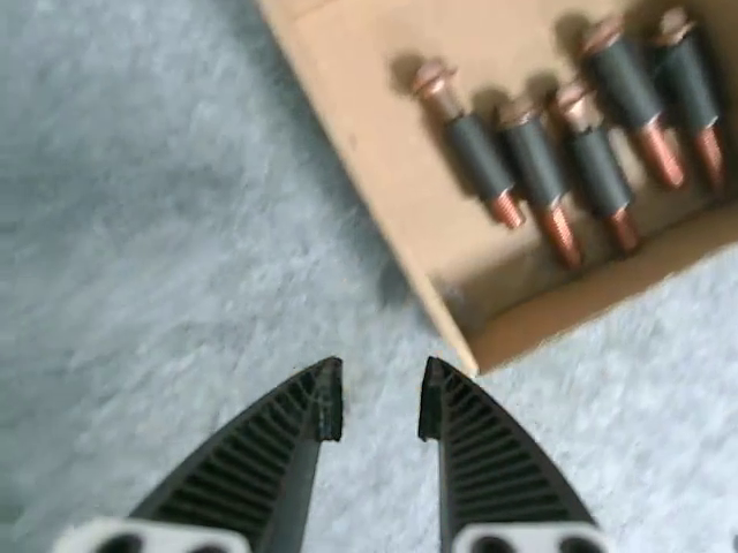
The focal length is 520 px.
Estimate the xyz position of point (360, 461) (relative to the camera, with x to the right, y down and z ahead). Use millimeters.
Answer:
(-10, 82, 231)

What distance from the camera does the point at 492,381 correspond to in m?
0.228

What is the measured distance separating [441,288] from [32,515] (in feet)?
0.685

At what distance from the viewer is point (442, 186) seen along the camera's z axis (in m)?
0.217

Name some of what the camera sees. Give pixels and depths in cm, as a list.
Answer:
- open brown cardboard box (356,104): 21.2 cm

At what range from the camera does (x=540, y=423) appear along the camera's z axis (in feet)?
0.759

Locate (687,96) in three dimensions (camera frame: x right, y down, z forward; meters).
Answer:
(0.117, -0.069, 0.199)

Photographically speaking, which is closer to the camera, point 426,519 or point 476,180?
point 476,180

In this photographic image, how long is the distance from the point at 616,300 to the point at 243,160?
0.503 feet

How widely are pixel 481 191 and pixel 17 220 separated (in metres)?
0.191

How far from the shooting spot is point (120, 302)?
0.221 meters

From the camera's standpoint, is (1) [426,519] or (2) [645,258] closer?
(2) [645,258]

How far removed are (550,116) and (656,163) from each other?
0.152 feet

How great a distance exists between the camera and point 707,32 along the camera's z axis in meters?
0.198

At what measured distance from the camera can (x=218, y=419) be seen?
22.7 cm

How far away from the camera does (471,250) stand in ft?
0.723

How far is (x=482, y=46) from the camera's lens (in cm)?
21.0
